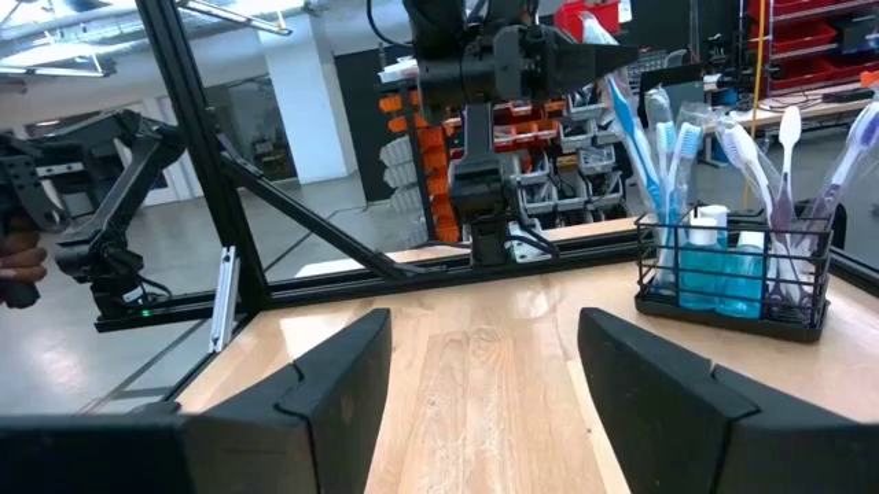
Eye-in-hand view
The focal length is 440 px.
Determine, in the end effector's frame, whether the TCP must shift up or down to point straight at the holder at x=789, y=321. down
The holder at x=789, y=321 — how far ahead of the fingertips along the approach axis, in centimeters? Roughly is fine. 24 cm
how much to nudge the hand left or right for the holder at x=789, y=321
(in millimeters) right by 292 mm
